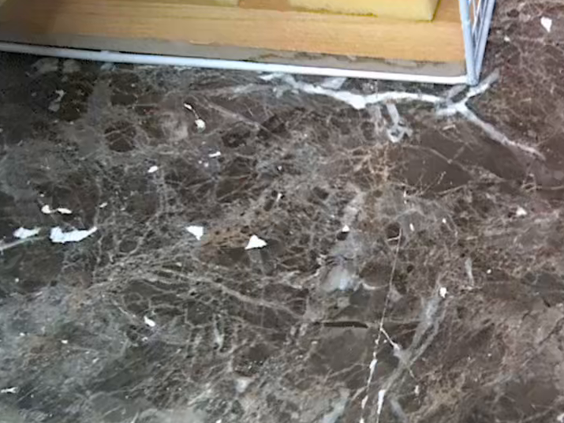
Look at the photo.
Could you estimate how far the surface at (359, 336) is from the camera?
about 0.201 metres
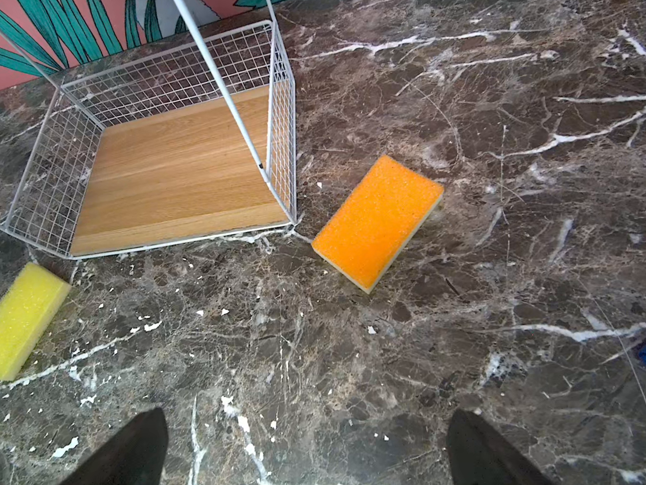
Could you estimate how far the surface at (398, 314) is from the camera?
about 0.288 metres
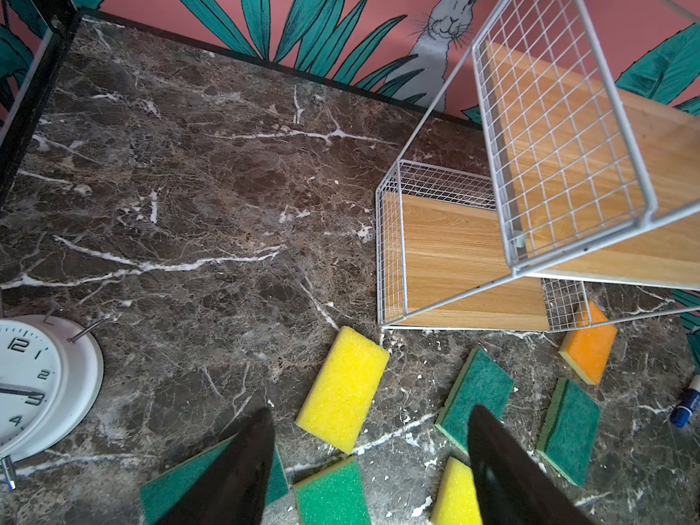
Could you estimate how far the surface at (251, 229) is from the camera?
about 0.394 metres
